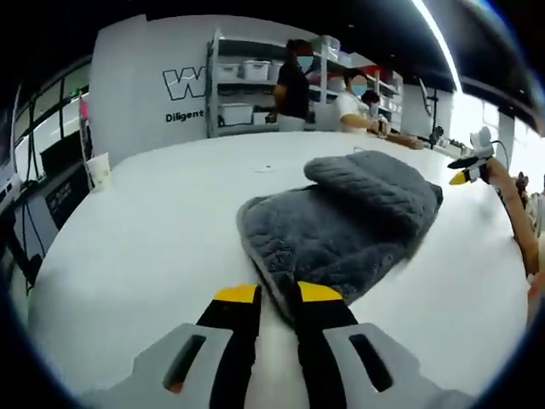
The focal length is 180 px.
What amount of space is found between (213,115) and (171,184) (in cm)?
174.1

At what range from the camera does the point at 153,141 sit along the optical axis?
1.894m

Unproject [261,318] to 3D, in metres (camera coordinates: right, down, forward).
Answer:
(-0.010, 0.079, 0.107)

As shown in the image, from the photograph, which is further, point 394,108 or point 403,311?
point 394,108

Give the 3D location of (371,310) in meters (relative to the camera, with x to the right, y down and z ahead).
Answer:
(0.072, 0.080, 0.104)

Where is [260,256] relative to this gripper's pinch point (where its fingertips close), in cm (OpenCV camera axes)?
(-1.0, -0.9, 1.8)

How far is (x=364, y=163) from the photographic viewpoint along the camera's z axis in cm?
25.0

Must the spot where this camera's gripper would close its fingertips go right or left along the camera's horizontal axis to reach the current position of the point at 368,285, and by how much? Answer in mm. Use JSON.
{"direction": "right", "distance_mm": 76}

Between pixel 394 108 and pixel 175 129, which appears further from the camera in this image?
pixel 394 108

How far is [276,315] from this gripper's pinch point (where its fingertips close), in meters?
0.031

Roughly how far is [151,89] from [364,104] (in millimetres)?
2502

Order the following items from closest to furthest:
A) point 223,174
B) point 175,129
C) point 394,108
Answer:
point 223,174, point 175,129, point 394,108

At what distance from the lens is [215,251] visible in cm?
16.4

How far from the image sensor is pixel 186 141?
217.8 centimetres

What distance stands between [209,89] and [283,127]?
1.352 meters

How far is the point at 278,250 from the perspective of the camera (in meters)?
0.145

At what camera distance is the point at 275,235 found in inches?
6.36

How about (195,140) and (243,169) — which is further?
(195,140)

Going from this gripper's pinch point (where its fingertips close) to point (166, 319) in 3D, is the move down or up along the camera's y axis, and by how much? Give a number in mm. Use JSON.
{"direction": "down", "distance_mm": 34}

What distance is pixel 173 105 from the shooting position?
1.850 meters

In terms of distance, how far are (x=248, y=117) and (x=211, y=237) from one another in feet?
7.476

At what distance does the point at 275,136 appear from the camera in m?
0.816

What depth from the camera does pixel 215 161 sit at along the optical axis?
439 millimetres

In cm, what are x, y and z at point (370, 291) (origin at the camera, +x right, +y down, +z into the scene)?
(7.7, 7.1, 12.0)

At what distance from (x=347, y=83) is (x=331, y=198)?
1.672 meters

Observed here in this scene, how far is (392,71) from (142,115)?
563.4 cm

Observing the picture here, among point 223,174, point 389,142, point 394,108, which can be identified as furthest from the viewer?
point 394,108
